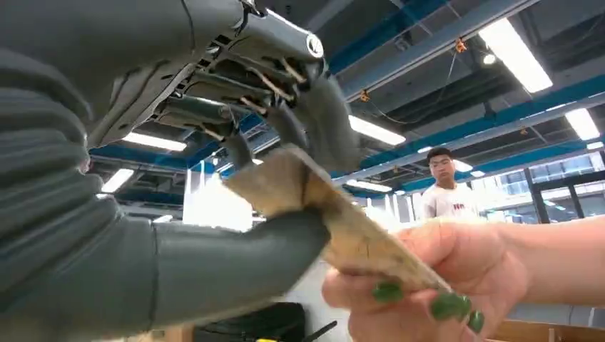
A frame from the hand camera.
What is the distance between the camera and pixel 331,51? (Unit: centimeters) 268 cm.
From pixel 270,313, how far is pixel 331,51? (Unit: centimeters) 243 cm.
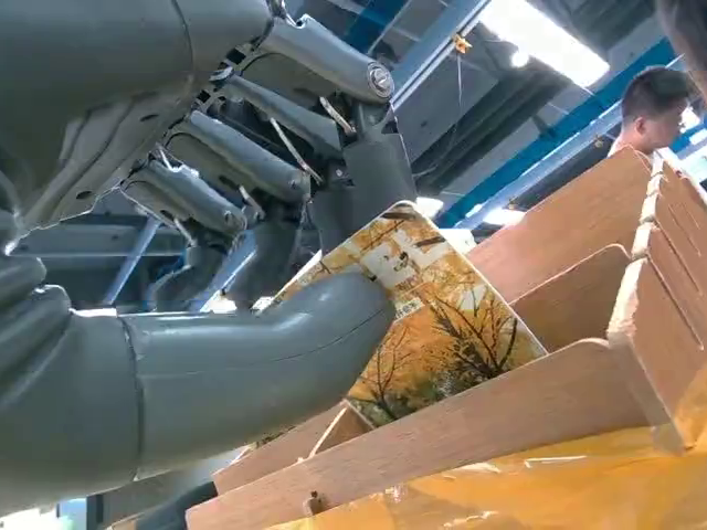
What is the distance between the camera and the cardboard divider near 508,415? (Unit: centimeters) 9 cm.
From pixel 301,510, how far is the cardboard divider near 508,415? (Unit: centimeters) 8 cm.
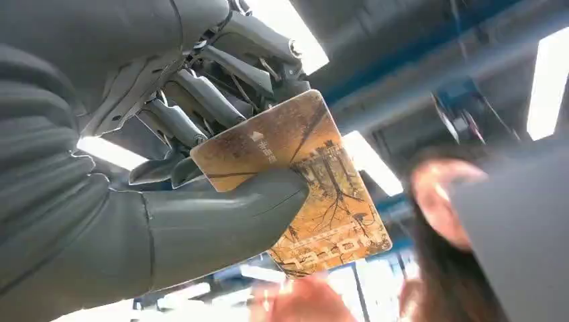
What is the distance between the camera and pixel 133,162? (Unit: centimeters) 234 cm.
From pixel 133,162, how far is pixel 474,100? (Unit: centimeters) 241 cm.
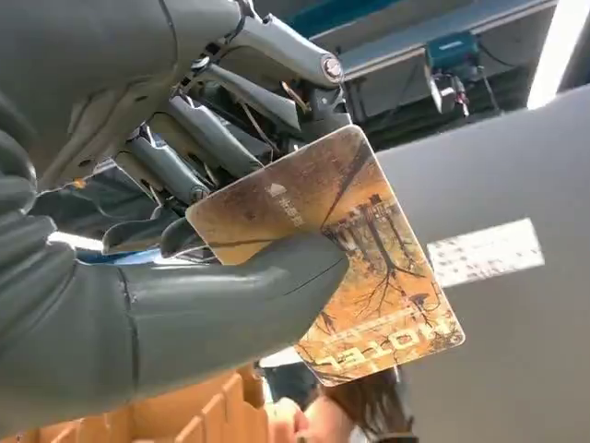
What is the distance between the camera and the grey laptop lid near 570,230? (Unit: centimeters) 21 cm.
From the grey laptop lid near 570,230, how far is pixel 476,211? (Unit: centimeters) 5 cm.
